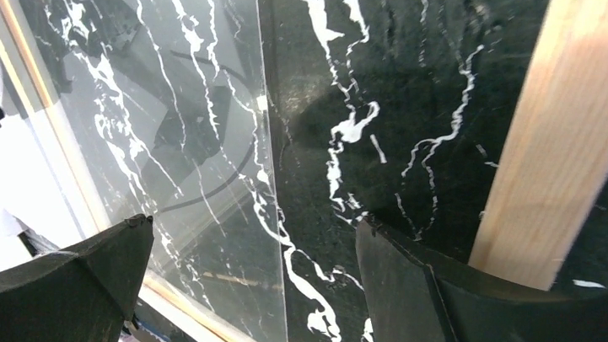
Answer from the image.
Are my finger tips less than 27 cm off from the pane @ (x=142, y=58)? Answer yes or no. Yes.
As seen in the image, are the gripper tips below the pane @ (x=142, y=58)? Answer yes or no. Yes.
